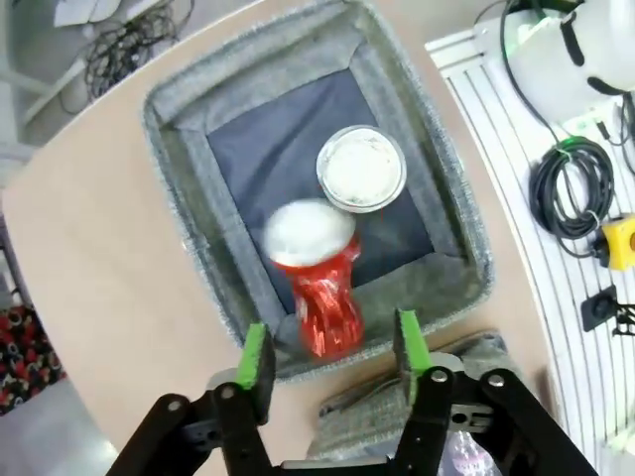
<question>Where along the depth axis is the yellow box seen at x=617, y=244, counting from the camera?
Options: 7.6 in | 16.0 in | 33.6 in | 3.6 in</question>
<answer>16.0 in</answer>
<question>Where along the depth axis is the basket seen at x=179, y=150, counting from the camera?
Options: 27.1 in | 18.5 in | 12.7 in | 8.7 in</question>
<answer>12.7 in</answer>
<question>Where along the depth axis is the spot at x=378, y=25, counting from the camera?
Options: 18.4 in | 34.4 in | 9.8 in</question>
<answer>9.8 in</answer>
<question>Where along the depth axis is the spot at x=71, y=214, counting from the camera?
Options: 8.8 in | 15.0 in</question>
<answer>15.0 in</answer>
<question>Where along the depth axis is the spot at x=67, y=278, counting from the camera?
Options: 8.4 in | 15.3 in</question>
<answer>15.3 in</answer>
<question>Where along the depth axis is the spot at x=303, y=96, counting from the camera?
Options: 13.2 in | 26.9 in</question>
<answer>13.2 in</answer>
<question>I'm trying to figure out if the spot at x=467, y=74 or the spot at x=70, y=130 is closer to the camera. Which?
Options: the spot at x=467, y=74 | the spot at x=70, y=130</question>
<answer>the spot at x=70, y=130</answer>
